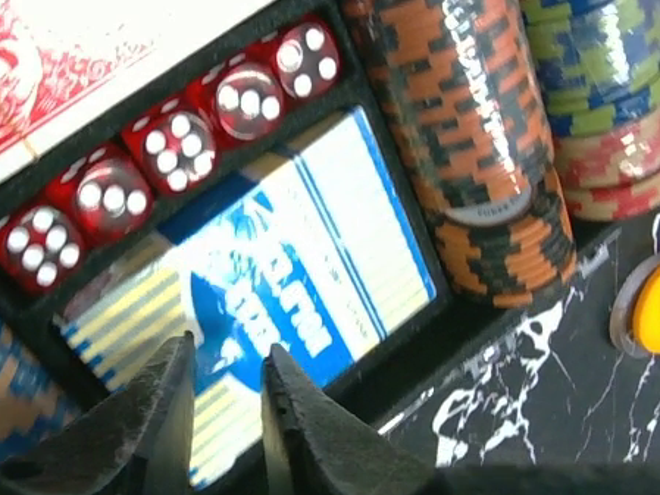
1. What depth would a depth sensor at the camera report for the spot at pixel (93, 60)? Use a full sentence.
In camera coordinates, the spot at pixel (93, 60) has a depth of 12.5 centimetres.
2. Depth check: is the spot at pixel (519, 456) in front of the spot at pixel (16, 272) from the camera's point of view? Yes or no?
No
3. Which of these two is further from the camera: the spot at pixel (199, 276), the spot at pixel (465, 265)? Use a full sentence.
As for the spot at pixel (199, 276) and the spot at pixel (465, 265), the farther away is the spot at pixel (465, 265).
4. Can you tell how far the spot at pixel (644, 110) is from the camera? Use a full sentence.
In this image, the depth of the spot at pixel (644, 110) is roughly 18.8 centimetres.
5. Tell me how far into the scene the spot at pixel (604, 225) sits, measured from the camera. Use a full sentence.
From the viewpoint of this photo, the spot at pixel (604, 225) is 20.6 centimetres away.
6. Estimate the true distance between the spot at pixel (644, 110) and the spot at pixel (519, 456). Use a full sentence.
The direct distance between the spot at pixel (644, 110) and the spot at pixel (519, 456) works out to 17.0 centimetres.
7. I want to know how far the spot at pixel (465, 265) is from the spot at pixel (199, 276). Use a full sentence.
The 3D distance between the spot at pixel (465, 265) and the spot at pixel (199, 276) comes to 8.0 centimetres.
